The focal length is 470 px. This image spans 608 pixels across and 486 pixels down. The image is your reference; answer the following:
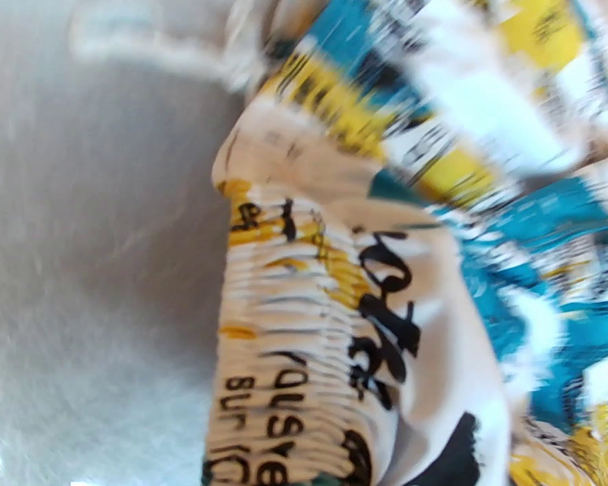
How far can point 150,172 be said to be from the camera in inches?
6.05

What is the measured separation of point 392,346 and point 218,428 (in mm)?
41

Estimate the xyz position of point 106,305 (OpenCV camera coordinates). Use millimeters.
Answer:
(-66, 20, 144)

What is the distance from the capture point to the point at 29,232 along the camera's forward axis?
13.3 centimetres

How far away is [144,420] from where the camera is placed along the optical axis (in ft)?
0.482

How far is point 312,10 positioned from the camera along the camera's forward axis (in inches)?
7.18

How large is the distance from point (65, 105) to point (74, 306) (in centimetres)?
6.9

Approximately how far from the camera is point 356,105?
0.557 feet

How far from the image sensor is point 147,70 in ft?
0.505

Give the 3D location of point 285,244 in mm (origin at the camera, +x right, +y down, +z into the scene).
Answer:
(-4, 0, 94)

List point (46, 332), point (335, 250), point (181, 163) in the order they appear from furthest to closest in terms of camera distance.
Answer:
point (181, 163) > point (46, 332) > point (335, 250)

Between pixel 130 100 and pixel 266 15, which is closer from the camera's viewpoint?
pixel 130 100

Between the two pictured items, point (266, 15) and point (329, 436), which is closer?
point (329, 436)

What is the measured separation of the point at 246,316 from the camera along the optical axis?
0.087 metres

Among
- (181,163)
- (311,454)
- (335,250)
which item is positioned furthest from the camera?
(181,163)

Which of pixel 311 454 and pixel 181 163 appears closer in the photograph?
pixel 311 454

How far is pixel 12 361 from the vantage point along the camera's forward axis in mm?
127

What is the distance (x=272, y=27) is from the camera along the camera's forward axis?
17.6cm

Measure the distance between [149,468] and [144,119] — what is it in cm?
12.4

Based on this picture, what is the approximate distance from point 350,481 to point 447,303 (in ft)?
0.168

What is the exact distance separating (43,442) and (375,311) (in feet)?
0.403

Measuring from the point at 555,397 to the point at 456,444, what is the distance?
0.156 meters

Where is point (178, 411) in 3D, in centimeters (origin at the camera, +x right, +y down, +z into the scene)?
(-4.5, 5.9, 15.3)
